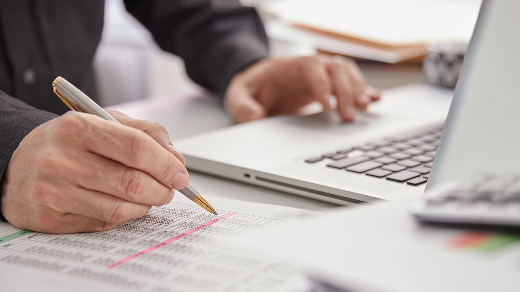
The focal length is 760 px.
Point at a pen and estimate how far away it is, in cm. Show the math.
Position in the image: (94, 109)
Opposite edges: (54, 79), (217, 213)
Size in pixels = √((217 − 54)² + (213 − 79)²) = 211 px
Physical size ≈ 13.2 cm
Depth = focal length × physical size / size in pixels = 760 × 13.2 / 211 = 47.5 cm
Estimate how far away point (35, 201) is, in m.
0.46
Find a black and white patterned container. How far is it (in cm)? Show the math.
Position in the image: (443, 64)
Opposite edges: (432, 84), (455, 44)
Size in pixels = √((455 − 432)² + (84 − 44)²) = 46 px
Physical size ≈ 5.2 cm
Depth = focal length × physical size / size in pixels = 760 × 5.2 / 46 = 85.9 cm
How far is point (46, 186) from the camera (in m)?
0.46
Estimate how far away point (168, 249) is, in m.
0.44
